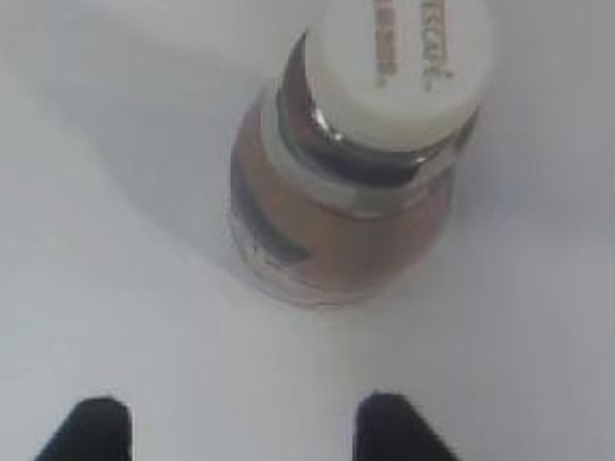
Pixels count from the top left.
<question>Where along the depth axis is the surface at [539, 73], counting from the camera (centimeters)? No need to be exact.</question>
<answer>about 35 cm</answer>
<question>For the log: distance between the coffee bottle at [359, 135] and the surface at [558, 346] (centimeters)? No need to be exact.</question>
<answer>about 17 cm</answer>
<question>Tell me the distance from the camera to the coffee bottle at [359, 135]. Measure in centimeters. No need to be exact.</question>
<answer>about 18 cm</answer>
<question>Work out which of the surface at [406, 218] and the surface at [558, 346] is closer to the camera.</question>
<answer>the surface at [406, 218]</answer>
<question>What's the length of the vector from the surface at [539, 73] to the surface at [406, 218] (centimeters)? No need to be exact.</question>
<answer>about 14 cm</answer>
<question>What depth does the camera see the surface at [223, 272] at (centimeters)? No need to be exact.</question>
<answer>about 33 cm</answer>
